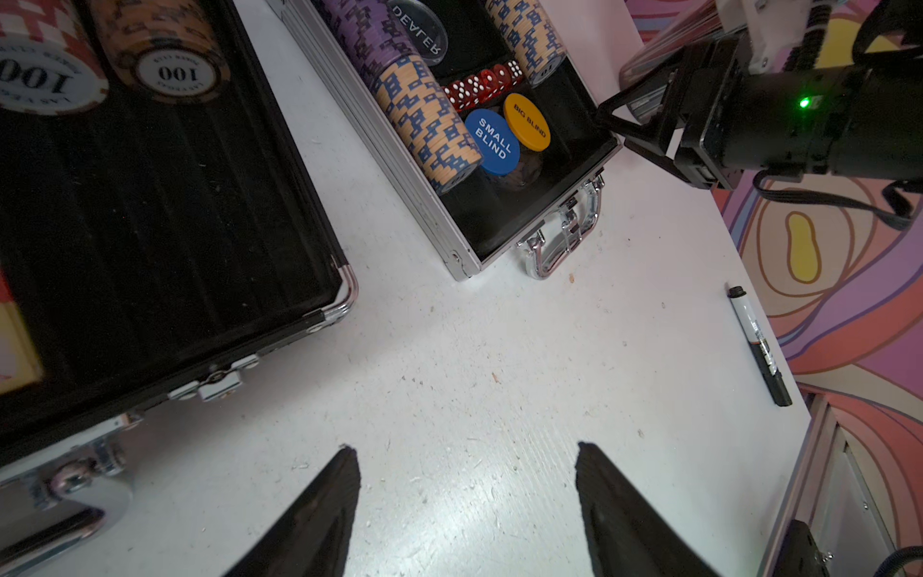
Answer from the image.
(1) In the direction the gripper is pointing, how far off is the chrome handle at (546, 257) in cm?
Solution: 16.4
(2) Are the gripper and the chrome handle at (546, 257) aligned to within 4 cm?
Solution: nope
